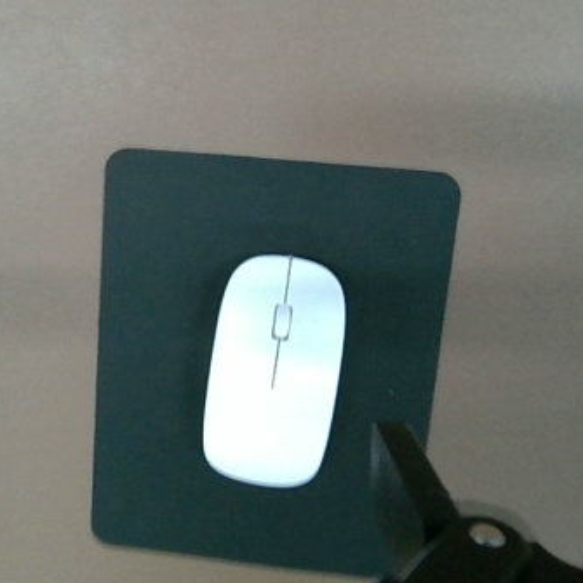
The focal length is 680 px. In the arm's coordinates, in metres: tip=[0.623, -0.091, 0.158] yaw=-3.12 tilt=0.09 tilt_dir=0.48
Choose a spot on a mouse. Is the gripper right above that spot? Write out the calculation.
Mouse: at (282, 312)
Spot straight below the gripper: (219, 300)
Offset right in the picture ≈ 0.028 m
Offset up in the picture ≈ -0.005 m
Picture right, in the arm's axes = (cos(yaw), sin(yaw)) = (cos(-3.12), sin(-3.12)) = (-1.000, -0.022)
Picture up, in the arm's axes = (-sin(yaw), cos(yaw)) = (0.022, -1.000)
Move = offset right · picture right + offset up · picture up = 0.028 · (-1.000, -0.022) + (-0.005) · (0.022, -1.000) = (-0.028, 0.004) m
Goal = tip + move = (0.623, -0.091) + (-0.028, 0.004) = (0.595, -0.087) m
Distance to move = √((-0.028)² + 0.004²) = 0.028 m
Lined up (within 0.02 m)? 0.028 ≥ 0.02, so no
